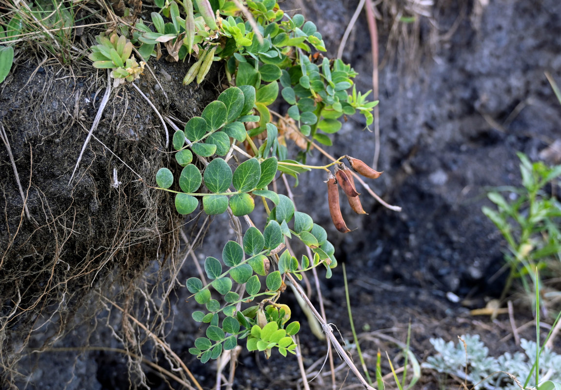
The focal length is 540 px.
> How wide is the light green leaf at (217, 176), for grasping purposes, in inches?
0.8 in.
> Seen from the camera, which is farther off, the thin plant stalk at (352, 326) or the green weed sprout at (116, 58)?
The thin plant stalk.
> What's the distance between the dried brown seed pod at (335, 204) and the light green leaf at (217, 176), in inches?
4.1 in.
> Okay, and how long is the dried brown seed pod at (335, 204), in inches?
2.0 in.
